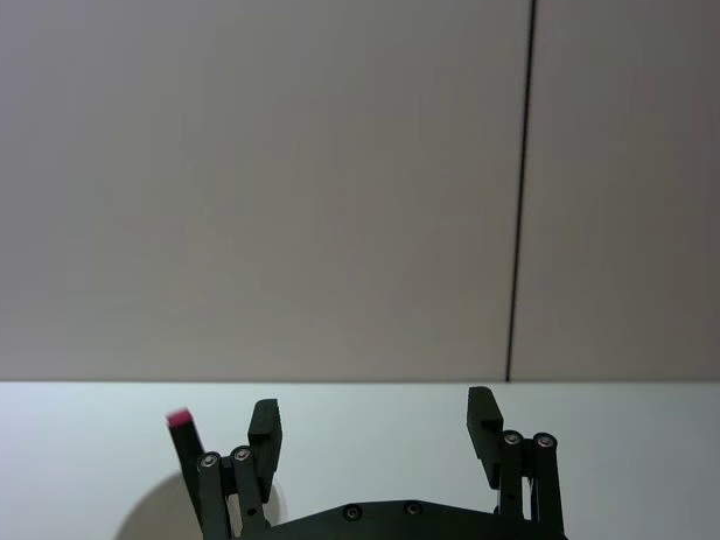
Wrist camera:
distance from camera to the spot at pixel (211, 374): 58.8 cm
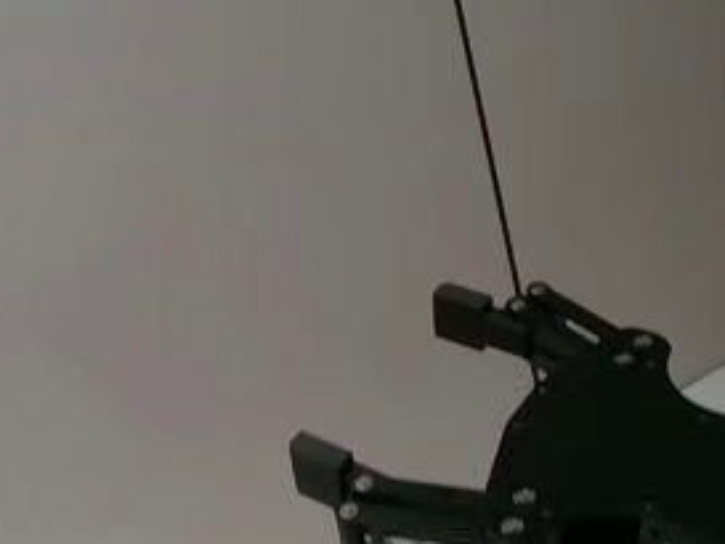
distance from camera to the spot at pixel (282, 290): 51.1 cm
